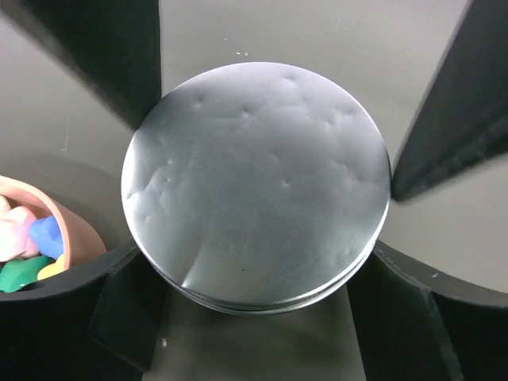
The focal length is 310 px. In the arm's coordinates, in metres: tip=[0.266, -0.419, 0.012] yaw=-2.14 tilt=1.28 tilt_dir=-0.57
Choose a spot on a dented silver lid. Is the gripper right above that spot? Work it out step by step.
Dented silver lid: pixel (256, 174)
Going straight down, the gripper lands at: (260, 230)
Gap right in the image ≈ 0.001 m
Gap up in the image ≈ -0.003 m
Image right, in the arm's axes = (cos(yaw), sin(yaw)) = (cos(-2.14), sin(-2.14)) = (-0.539, -0.842)
Image up, in the arm's axes = (-sin(yaw), cos(yaw)) = (0.842, -0.539)
Move = gap right × image right + gap up × image up = 0.001 × (-0.539, -0.842) + (-0.003) × (0.842, -0.539) = (-0.003, 0.001) m
Goal = tip + move = (0.266, -0.419) + (-0.003, 0.001) = (0.263, -0.418) m
Distance to move = √((-0.003)² + 0.001²) = 0.003 m
Lined up (within 0.02 m)? 0.003 < 0.02, so yes
